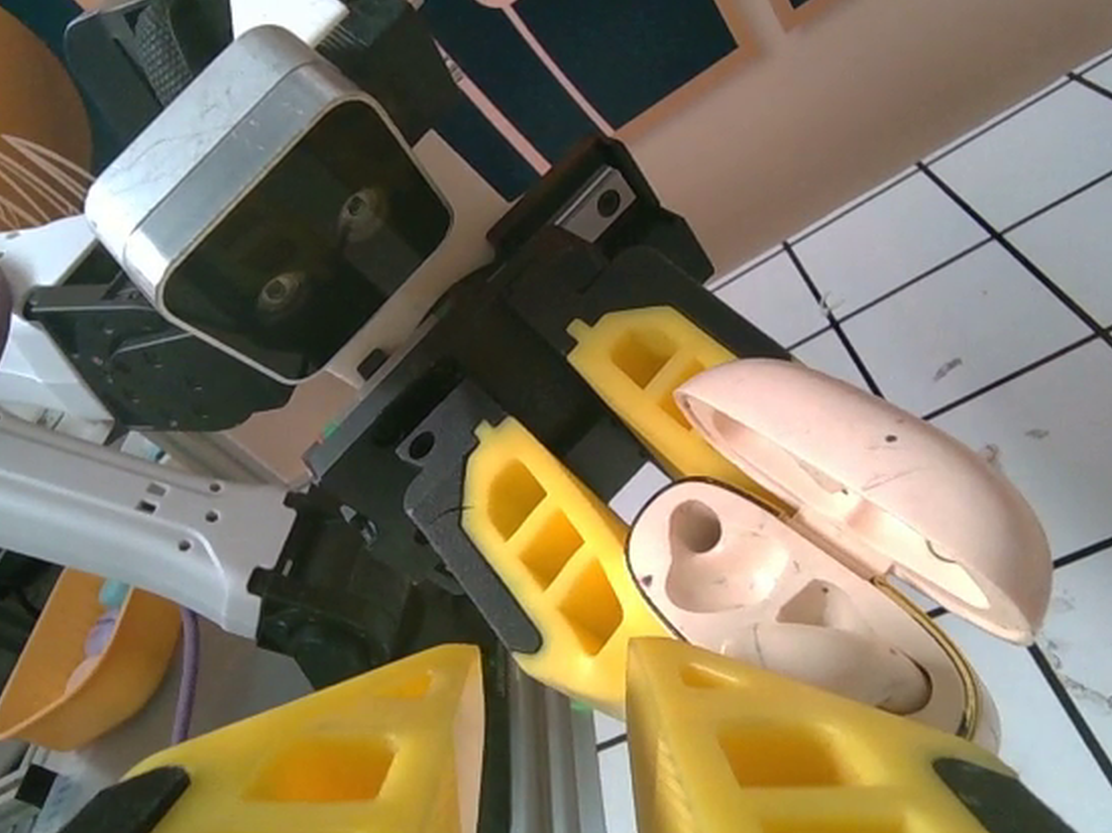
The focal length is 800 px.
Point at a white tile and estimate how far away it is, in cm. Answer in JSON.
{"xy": [975, 319], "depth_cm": 42.5}
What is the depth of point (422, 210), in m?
0.131
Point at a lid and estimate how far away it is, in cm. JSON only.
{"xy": [895, 495], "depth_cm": 8.7}
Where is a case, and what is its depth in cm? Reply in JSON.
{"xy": [780, 585], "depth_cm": 10.5}
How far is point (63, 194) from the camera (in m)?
0.602
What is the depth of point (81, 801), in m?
0.646
